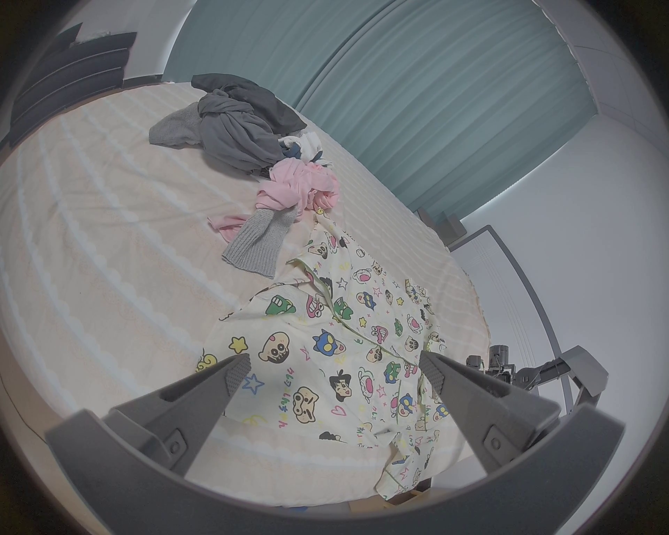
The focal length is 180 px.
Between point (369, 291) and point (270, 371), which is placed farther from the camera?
point (369, 291)

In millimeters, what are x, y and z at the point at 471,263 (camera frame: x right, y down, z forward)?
(1071, -34, 1193)

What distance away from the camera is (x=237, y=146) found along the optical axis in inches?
11.05

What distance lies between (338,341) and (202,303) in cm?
21.7

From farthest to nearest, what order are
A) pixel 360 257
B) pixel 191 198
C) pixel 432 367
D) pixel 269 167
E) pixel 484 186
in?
pixel 484 186 > pixel 360 257 > pixel 269 167 > pixel 191 198 > pixel 432 367

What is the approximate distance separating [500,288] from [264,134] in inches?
55.33

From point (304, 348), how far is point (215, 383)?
20.4 centimetres

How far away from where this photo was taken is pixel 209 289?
0.693ft

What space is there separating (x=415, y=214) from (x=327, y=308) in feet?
5.38

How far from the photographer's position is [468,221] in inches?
56.73

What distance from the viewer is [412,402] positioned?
12.89 inches

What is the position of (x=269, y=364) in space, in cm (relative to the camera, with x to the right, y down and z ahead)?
(-8.5, 12.7, 21.2)

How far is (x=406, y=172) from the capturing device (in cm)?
132.5

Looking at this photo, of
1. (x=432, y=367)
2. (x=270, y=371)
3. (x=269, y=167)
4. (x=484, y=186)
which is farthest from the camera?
(x=484, y=186)

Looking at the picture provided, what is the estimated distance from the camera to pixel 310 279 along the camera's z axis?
1.011 ft

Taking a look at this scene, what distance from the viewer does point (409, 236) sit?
90.2 cm

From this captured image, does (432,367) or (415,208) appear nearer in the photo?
(432,367)

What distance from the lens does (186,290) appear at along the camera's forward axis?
0.19 m

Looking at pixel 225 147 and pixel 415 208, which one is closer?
pixel 225 147

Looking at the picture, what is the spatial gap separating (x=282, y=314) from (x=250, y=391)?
115 millimetres

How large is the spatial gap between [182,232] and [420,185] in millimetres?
1638

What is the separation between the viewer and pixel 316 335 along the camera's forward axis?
275 millimetres

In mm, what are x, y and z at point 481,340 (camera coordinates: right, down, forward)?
(688, 342, 656)
